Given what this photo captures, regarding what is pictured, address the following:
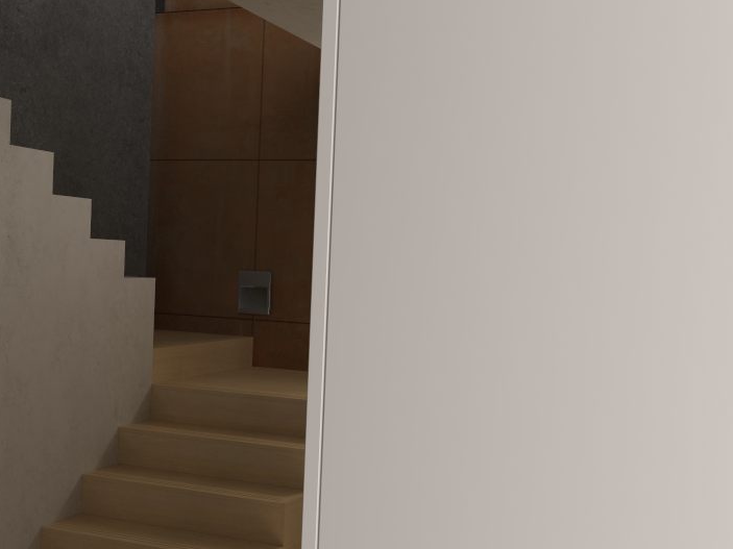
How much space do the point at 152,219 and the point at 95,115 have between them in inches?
30.7

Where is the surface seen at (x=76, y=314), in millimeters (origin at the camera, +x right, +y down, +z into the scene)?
(-1300, 178, 4219)

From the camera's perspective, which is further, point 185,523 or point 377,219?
point 185,523

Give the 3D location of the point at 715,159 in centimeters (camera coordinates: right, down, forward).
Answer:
(34, -11, 87)

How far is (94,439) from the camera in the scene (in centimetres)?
436

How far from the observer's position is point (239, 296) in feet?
18.6

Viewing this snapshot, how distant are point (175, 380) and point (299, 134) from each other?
1.65 meters

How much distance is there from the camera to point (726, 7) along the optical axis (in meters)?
0.87

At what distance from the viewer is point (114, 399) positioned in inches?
176

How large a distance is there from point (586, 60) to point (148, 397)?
4117mm

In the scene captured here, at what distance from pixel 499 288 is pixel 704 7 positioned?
0.34m

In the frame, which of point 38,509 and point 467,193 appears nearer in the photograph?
point 467,193

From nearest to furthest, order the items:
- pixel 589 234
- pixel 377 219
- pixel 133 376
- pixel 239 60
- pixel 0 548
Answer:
1. pixel 589 234
2. pixel 377 219
3. pixel 0 548
4. pixel 133 376
5. pixel 239 60

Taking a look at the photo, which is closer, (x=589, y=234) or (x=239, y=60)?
(x=589, y=234)

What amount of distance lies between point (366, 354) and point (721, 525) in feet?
1.31

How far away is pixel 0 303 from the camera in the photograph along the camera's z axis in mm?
3805

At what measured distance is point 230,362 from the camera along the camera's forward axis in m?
5.44

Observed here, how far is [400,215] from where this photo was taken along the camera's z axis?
100 cm

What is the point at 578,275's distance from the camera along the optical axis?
0.93 m

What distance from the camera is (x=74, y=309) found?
166 inches

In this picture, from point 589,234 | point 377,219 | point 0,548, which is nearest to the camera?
point 589,234

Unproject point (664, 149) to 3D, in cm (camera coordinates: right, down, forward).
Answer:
(29, -12, 89)

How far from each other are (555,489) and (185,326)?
201 inches
